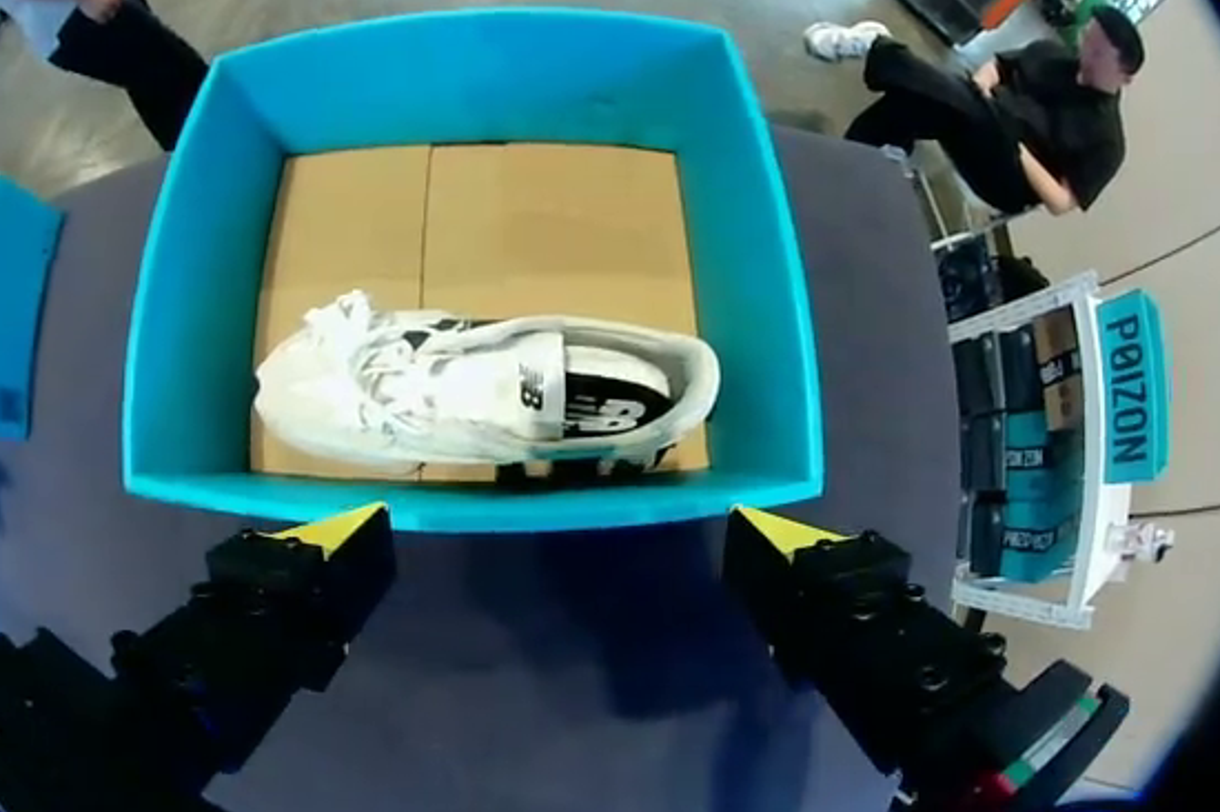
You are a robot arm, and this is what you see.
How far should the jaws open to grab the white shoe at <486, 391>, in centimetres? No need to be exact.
7 cm.
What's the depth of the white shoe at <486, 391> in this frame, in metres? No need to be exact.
0.23 m.
